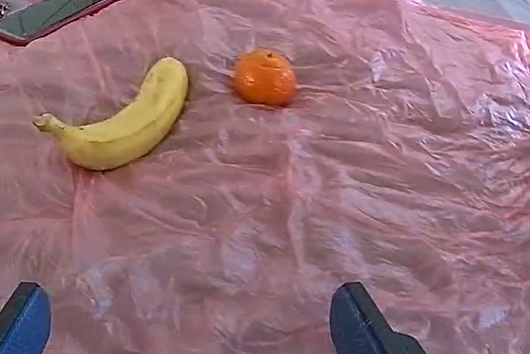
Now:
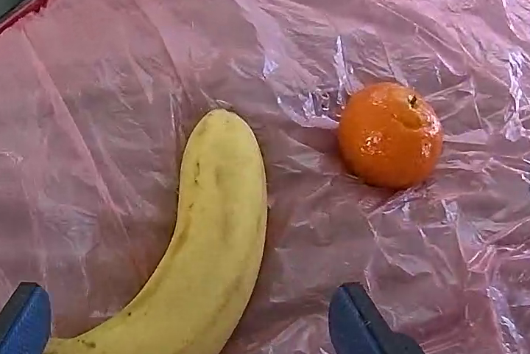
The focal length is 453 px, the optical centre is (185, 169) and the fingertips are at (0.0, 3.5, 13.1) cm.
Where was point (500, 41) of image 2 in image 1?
[386, 42]
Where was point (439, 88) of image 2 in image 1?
[315, 63]
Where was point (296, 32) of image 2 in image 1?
[229, 29]
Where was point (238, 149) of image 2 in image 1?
[174, 72]
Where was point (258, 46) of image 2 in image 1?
[202, 35]
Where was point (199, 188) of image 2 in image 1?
[147, 84]
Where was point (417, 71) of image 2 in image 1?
[302, 53]
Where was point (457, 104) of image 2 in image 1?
[325, 71]
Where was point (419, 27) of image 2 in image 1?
[314, 30]
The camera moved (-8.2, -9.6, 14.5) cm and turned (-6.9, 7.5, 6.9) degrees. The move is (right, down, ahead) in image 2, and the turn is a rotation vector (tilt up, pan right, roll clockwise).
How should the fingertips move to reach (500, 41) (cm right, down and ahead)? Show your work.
In image 1: (386, 42)
Lens distortion: too large to triangulate
Depth by eye ≈ 22.6 cm
Right of the camera ≈ 19.8 cm
Down from the camera ≈ -8.0 cm
From the fingertips = (right, down, depth) - fingertips = (19.8, -8.0, 22.6) - (0.0, 3.5, 13.1) = (19.8, -11.5, 9.5) cm
Between the fingers? no
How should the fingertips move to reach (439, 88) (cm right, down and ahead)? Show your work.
In image 1: (315, 63)
Lens distortion: too large to triangulate
Depth by eye ≈ 20.1 cm
Right of the camera ≈ 12.9 cm
Down from the camera ≈ -4.1 cm
From the fingertips = (right, down, depth) - fingertips = (12.9, -4.1, 20.1) - (0.0, 3.5, 13.1) = (12.9, -7.6, 7.0) cm
Between the fingers? no
